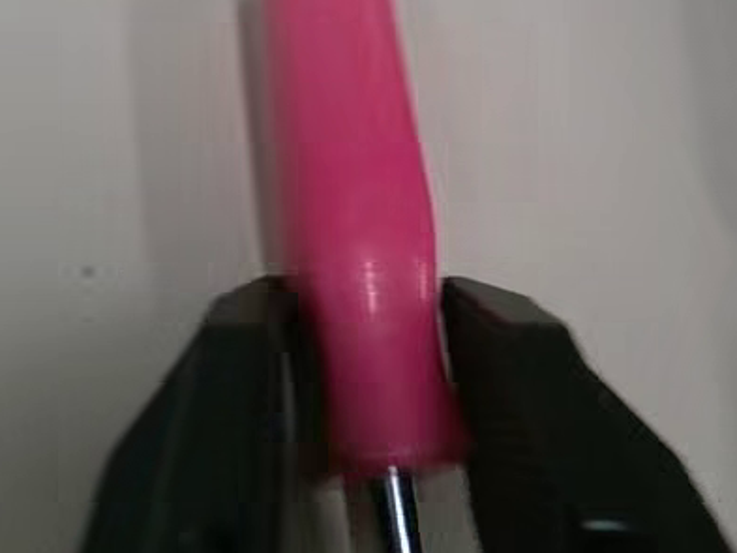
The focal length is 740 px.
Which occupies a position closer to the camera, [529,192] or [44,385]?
[44,385]

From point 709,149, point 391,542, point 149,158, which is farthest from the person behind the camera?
point 709,149

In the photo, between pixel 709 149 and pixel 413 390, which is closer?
pixel 413 390

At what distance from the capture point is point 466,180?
0.12 m

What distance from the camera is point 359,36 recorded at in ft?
0.33

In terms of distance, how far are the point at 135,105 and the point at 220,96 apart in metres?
0.01

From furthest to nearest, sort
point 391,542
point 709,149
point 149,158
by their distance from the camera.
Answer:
point 709,149
point 149,158
point 391,542

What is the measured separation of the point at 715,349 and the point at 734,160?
36 millimetres

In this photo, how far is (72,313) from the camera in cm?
10.0

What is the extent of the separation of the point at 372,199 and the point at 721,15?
93 millimetres

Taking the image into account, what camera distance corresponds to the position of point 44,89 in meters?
0.11

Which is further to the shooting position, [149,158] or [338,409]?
[149,158]

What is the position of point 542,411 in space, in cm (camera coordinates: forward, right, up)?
(7.0, 1.6, -1.2)

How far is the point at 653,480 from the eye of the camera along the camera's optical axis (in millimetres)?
66

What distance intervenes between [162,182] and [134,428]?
2.07 inches

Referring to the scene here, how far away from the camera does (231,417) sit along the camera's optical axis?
6.6 centimetres

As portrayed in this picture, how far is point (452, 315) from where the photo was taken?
0.304ft

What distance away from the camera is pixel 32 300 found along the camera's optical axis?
100 mm

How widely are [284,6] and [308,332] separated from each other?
4.7 cm

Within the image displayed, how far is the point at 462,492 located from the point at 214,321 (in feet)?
0.16

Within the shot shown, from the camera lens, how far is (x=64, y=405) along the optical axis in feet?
0.32

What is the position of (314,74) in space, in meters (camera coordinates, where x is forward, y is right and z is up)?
(0.100, -0.007, 0.028)

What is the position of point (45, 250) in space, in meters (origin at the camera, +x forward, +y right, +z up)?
(0.102, -0.046, 0.004)
